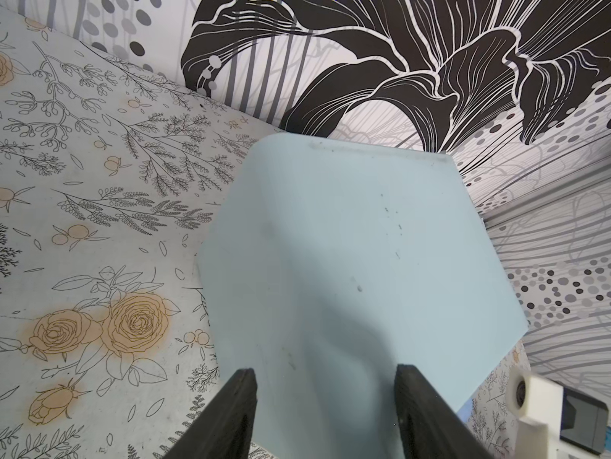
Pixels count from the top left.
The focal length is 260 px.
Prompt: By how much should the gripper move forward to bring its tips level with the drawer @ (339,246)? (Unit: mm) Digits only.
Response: 30

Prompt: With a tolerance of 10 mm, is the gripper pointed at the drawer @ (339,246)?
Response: no

